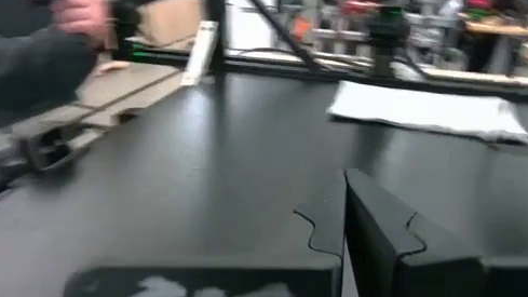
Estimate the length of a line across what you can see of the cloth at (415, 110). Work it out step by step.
Actual size: about 30.3 cm
Opposite edges: (332, 102), (518, 122)
Size in the image = sqrt((518 - 332)^2 + (122 - 102)^2) = 187 px
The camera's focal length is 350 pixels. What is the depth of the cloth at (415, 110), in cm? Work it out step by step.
Distance = focal length * actual size / size in the image = 350 * 30.3 / 187 = 56.7 cm
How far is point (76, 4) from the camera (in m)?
0.49
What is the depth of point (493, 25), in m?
2.17
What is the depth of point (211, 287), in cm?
3.5
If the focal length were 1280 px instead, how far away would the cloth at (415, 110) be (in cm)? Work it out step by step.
Distance = focal length * actual size / size in the image = 1280 * 30.3 / 187 = 207.4 cm
